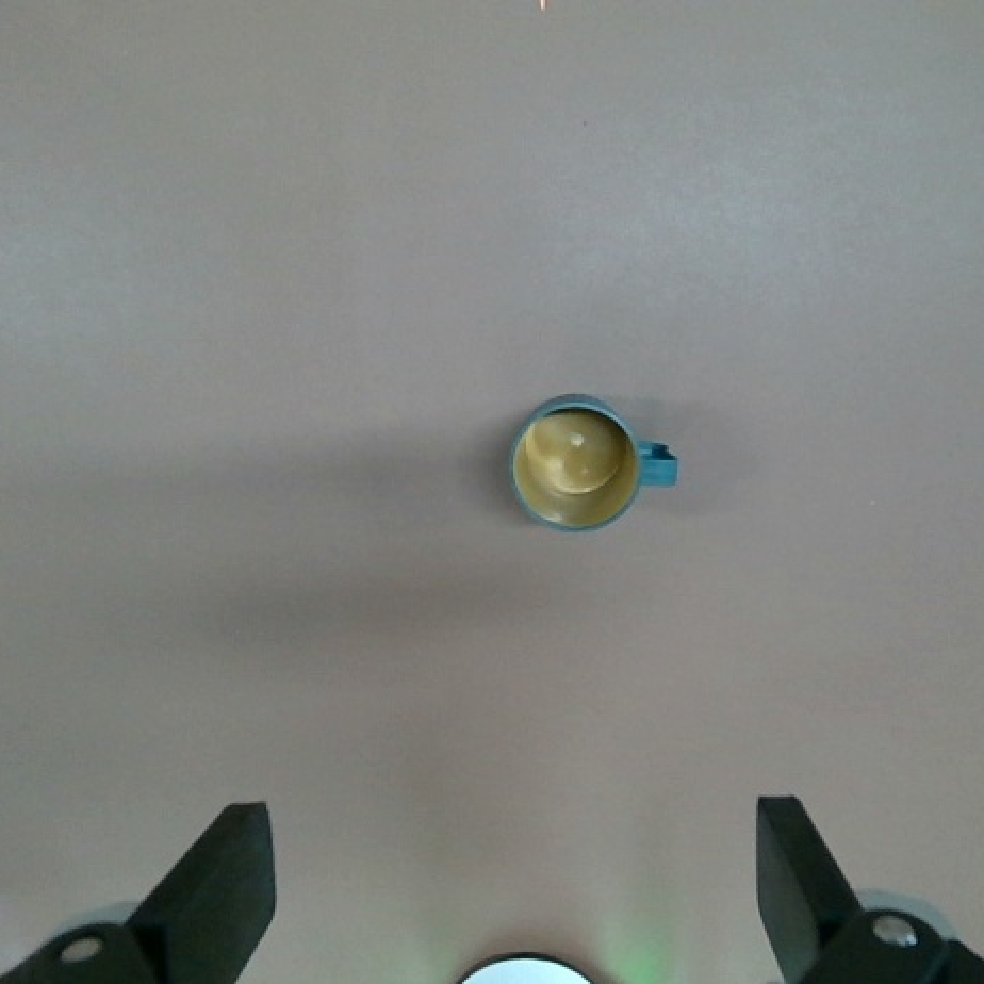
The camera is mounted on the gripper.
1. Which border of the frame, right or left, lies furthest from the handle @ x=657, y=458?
left
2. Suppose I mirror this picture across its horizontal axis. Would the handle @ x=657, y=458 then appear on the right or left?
right
